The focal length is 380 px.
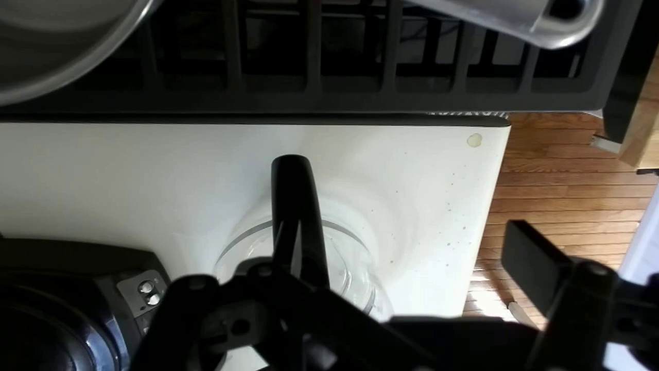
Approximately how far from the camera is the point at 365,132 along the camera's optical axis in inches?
11.92

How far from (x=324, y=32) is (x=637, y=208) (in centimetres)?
184.9

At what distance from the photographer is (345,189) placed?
32.2 centimetres

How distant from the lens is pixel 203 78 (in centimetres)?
23.9

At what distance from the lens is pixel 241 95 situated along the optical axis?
0.801ft

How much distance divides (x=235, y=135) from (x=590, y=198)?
65.65 inches

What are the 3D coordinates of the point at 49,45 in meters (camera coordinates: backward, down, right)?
(-0.201, -0.076, -0.150)

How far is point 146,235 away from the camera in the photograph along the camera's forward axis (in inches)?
12.39

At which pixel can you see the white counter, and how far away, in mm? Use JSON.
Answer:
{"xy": [129, 180], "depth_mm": 293}

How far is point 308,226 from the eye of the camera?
0.674 feet

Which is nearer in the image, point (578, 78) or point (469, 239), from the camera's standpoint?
point (578, 78)

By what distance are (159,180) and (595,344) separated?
292 millimetres

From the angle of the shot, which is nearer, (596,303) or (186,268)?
(596,303)

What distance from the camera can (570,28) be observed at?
144mm

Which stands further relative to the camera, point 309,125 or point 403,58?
point 309,125

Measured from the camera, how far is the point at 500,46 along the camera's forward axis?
0.28 m

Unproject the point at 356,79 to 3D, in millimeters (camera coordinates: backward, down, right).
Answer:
(-253, -73, 16)

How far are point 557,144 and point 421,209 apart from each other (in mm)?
1309
